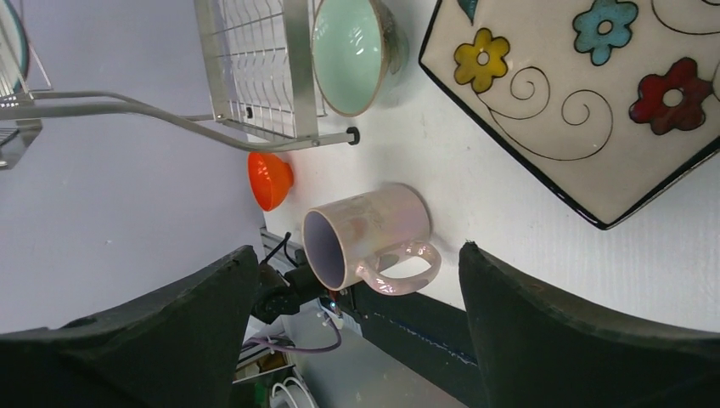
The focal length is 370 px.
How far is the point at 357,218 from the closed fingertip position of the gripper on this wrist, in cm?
20.1

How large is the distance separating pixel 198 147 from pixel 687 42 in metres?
0.818

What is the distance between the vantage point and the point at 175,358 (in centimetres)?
8.2

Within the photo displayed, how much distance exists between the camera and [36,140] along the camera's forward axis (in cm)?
65.3

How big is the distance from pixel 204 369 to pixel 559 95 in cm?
26.0

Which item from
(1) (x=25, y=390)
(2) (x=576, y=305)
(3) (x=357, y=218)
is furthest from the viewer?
(3) (x=357, y=218)

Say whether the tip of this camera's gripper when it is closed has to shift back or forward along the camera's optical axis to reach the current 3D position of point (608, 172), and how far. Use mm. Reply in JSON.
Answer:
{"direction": "forward", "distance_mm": 82}

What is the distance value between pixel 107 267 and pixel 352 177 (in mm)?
578

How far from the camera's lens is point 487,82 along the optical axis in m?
0.284

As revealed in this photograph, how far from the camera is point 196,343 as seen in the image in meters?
0.093

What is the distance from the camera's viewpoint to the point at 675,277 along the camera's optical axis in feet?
0.743

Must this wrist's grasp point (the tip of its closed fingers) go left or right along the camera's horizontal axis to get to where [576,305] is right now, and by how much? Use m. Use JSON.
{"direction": "right", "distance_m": 0.051}

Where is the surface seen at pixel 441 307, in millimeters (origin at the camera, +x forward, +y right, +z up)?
(420, 92, -115)

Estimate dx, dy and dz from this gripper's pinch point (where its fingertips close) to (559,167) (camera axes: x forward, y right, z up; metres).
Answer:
(0.104, 0.140, 0.045)

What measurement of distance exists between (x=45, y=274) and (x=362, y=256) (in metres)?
0.693

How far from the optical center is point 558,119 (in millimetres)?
250

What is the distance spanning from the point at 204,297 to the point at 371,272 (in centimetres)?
24.7

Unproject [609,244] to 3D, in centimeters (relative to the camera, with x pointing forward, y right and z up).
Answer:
(25.4, 17.3, -2.6)

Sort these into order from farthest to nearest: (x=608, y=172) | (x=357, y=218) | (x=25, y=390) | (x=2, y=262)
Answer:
1. (x=2, y=262)
2. (x=357, y=218)
3. (x=608, y=172)
4. (x=25, y=390)

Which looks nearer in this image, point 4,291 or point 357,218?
point 357,218

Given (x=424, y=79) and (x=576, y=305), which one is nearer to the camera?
(x=576, y=305)

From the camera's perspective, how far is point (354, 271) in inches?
13.49

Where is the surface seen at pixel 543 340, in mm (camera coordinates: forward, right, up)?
(80, 40, -29)

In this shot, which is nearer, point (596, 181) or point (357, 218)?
point (596, 181)

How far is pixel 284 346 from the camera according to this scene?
92.1cm

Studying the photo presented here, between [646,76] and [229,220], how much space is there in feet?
2.695

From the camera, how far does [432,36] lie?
311 mm
